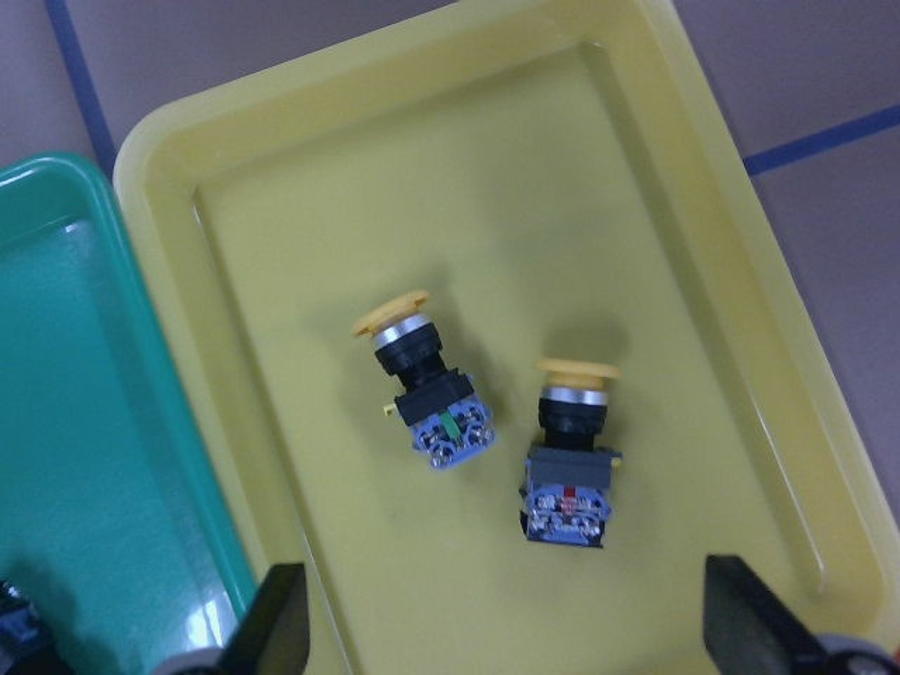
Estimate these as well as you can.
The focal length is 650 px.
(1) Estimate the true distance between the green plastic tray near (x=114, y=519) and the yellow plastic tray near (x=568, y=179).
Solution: around 28.7cm
